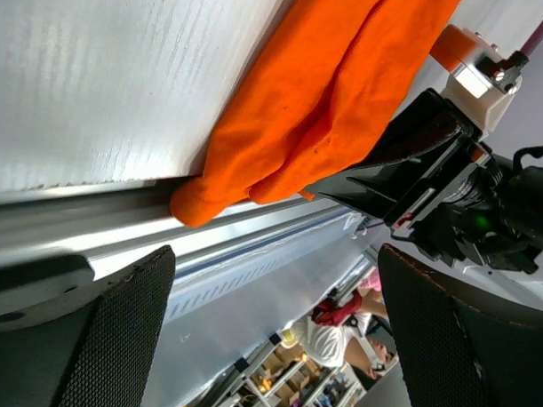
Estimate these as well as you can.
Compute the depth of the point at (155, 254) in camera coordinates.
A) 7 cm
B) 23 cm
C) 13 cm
C)
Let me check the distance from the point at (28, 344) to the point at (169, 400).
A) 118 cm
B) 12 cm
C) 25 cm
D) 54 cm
D)
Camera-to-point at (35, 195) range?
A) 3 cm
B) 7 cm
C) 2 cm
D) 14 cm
D)
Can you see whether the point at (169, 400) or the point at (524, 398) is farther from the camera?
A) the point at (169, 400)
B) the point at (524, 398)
A)
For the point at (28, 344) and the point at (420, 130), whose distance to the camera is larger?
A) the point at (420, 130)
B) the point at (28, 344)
A)
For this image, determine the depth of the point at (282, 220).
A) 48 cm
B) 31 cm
B)
